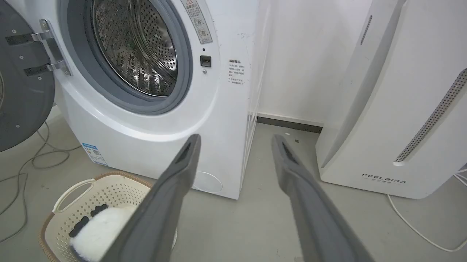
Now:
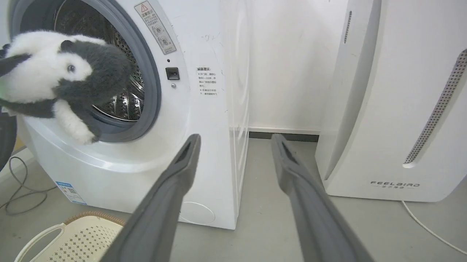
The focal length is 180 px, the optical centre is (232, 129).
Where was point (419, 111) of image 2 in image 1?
[415, 117]
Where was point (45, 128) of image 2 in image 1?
[81, 97]
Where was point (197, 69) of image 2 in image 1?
[229, 60]
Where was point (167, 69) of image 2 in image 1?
[201, 56]
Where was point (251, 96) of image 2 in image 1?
[263, 83]
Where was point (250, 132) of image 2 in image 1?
[258, 117]
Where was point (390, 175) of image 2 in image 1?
[380, 171]
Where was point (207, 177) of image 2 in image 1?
[222, 152]
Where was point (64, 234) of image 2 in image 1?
[93, 188]
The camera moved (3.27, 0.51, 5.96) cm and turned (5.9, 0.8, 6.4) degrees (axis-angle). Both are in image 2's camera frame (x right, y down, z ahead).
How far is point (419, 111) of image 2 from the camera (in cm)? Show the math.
Same point in image 1: (415, 117)
Lens distortion: too large to triangulate
Depth ~ 40.2 cm
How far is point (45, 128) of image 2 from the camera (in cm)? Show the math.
Same point in image 1: (81, 97)
Lens distortion: too large to triangulate
Depth ~ 45.4 cm
